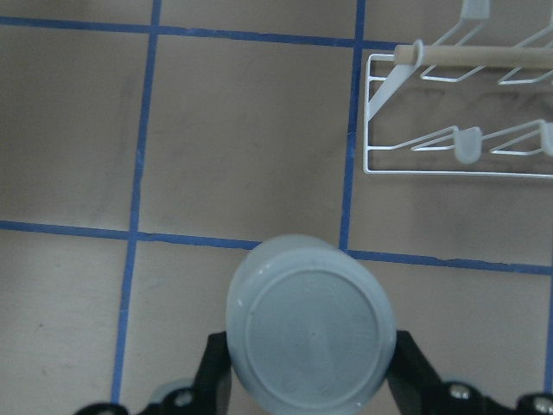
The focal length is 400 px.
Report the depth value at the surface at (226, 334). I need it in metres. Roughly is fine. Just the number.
0.14
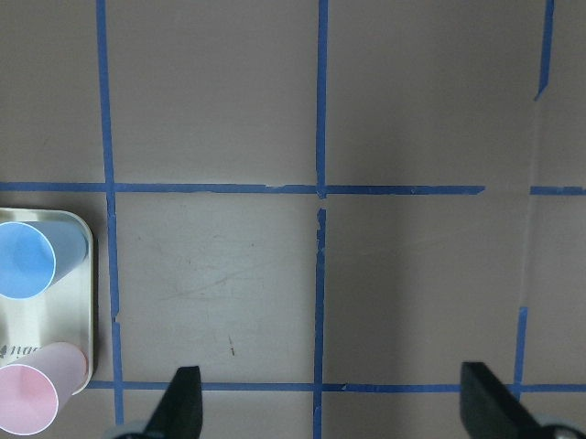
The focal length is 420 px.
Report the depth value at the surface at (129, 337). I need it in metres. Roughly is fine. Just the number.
0.50
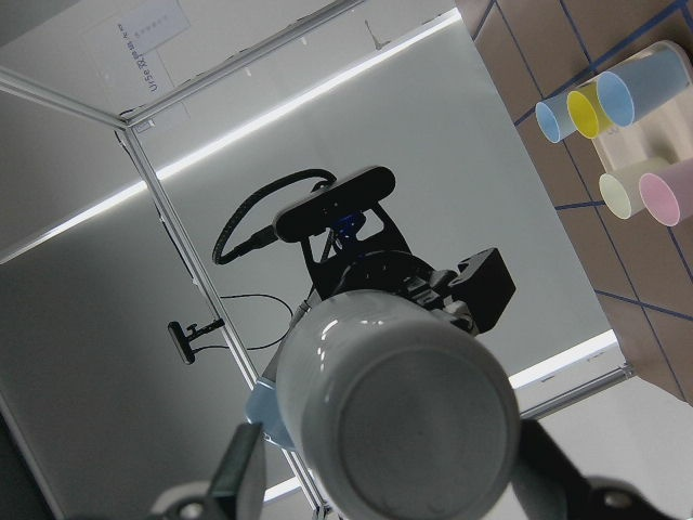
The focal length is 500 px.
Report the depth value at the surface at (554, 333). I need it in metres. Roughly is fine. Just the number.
2.43
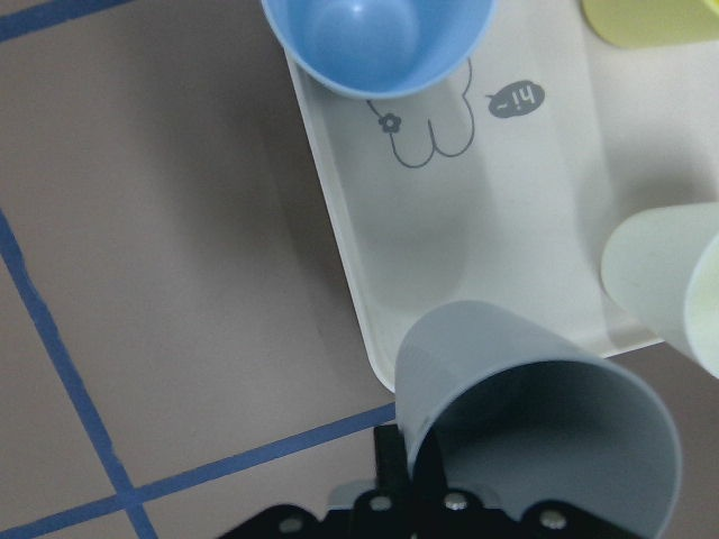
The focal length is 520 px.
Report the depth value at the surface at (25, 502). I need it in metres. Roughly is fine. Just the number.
0.28
